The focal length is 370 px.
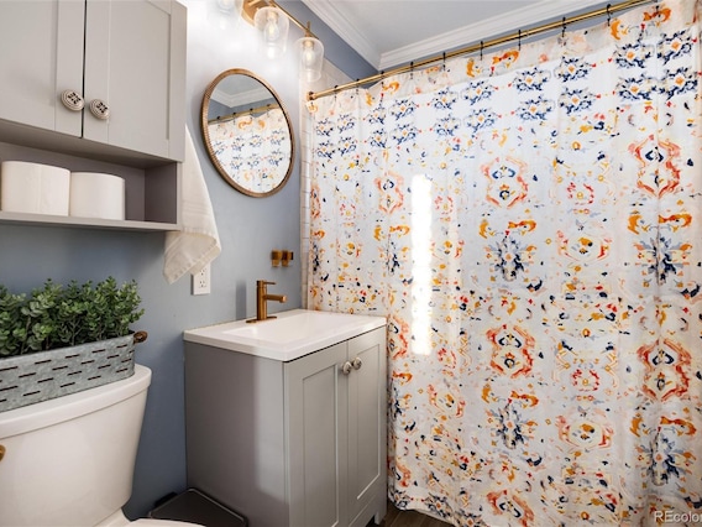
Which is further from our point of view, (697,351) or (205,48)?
(205,48)

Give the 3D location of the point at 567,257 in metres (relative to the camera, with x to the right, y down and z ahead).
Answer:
(0.81, -0.02, 1.41)

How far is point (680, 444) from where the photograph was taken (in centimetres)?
128

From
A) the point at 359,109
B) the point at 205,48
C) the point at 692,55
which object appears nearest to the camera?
the point at 692,55

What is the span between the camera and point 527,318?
4.85 feet

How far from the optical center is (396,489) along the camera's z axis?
1.76 meters

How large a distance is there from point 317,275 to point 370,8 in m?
1.55

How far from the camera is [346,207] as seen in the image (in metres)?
1.87

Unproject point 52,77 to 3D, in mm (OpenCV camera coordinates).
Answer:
(-699, -435, 839)

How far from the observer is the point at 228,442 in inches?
50.9

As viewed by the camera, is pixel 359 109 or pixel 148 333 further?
pixel 359 109

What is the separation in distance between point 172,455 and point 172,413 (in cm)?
16

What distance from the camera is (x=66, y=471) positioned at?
851 millimetres

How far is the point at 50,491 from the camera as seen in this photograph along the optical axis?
2.71 feet

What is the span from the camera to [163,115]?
1.08 m

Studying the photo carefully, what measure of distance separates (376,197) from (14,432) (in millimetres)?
1497

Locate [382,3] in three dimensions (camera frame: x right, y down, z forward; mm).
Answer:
(174, -1457, 2074)

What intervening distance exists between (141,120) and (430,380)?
1485mm

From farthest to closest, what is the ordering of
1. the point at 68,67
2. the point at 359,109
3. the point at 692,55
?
1. the point at 359,109
2. the point at 692,55
3. the point at 68,67

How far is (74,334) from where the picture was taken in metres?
0.93

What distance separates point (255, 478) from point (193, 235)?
0.84m

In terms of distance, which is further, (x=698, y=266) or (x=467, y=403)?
(x=467, y=403)

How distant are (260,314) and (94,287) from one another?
67cm
